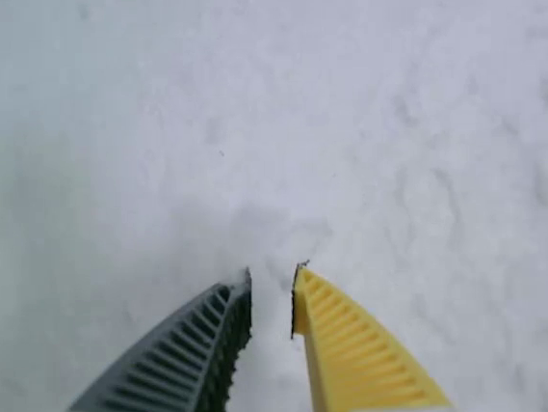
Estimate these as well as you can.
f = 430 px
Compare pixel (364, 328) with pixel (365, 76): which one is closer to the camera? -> Pixel (364, 328)
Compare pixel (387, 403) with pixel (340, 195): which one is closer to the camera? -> Pixel (387, 403)
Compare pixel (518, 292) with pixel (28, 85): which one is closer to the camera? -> Pixel (518, 292)
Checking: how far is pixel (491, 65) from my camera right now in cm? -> Approximately 15.6 centimeters
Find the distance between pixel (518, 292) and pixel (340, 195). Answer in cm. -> Approximately 6.5 centimeters
